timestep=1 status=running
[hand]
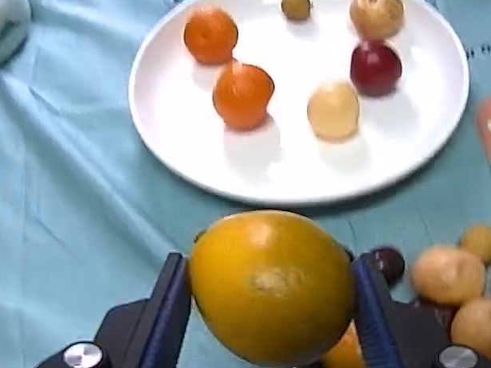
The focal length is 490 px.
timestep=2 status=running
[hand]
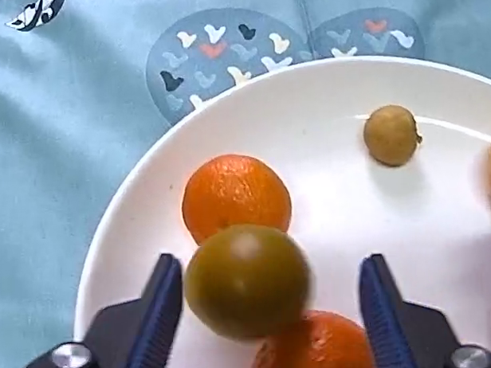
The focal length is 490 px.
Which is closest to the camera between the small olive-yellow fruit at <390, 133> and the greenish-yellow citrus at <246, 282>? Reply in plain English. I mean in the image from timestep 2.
Looking at the small olive-yellow fruit at <390, 133> and the greenish-yellow citrus at <246, 282>, the camera sits closer to the greenish-yellow citrus.
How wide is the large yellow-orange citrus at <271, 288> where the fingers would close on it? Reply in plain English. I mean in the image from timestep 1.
To grasp the large yellow-orange citrus at <271, 288>, the gripper must open about 3.7 cm.
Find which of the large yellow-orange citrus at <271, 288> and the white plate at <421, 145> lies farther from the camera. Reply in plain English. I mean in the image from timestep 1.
In terms of distance to the camera, between the large yellow-orange citrus at <271, 288> and the white plate at <421, 145> the larger belongs to the white plate.
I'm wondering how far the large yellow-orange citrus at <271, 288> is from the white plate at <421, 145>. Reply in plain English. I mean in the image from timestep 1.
The 3D distance between the white plate at <421, 145> and the large yellow-orange citrus at <271, 288> comes to 23.8 cm.
